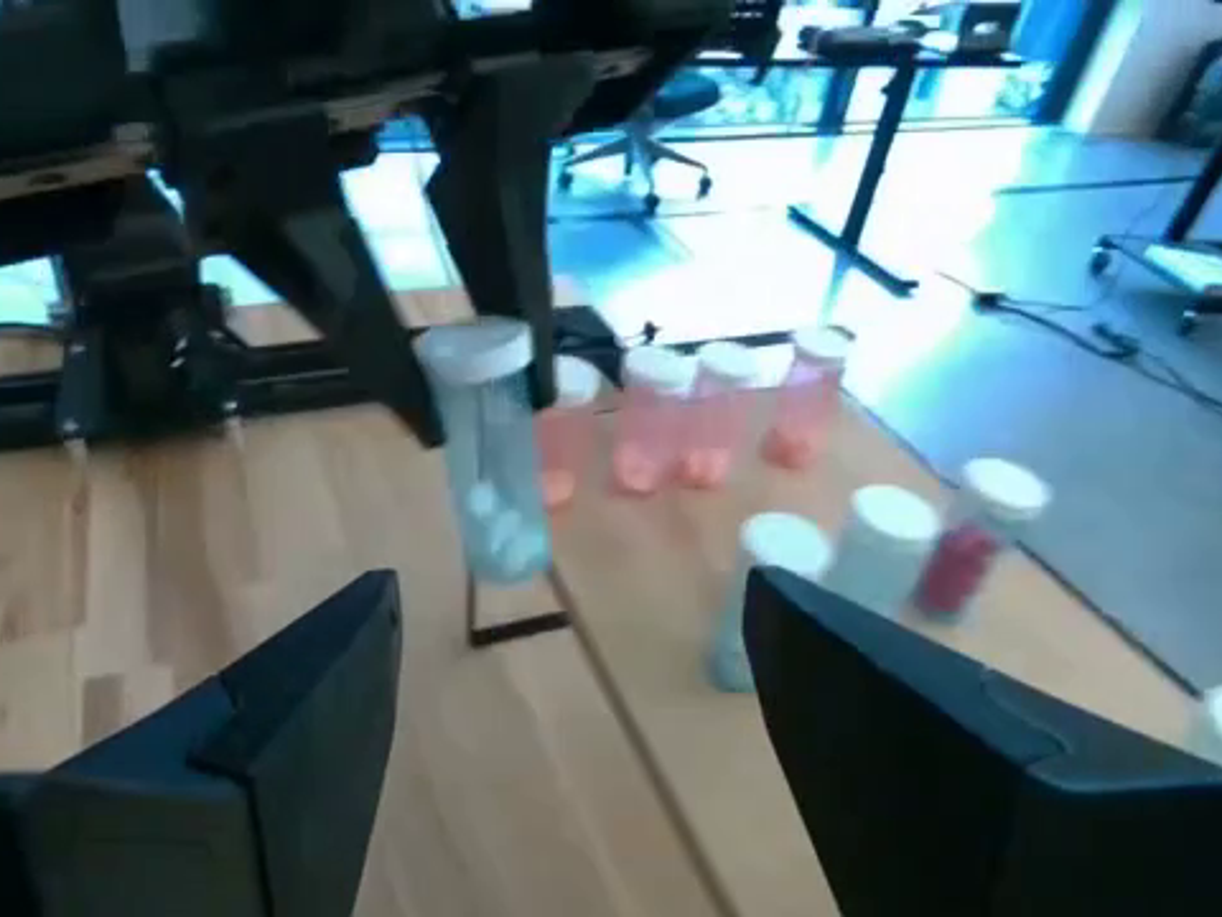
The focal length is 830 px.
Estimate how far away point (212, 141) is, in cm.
17.0
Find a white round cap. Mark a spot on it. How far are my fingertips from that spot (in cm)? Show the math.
Where the fingertips would meet: pixel (588, 599), depth ≈ 10.9 cm
White round cap: pixel (477, 352), depth ≈ 18.6 cm
Ahead = object depth − fingertip depth = 18.6 − 10.9 = 7.7 cm
Right of the fingertips ≈ -1.8 cm
Down from the fingertips ≈ -4.2 cm
Distance = √(ahead² + right² + down²) = √(7.7² + (-1.8)² + (-4.2)²) = 9.0 cm
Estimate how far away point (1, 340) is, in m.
0.692
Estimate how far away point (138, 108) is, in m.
0.169
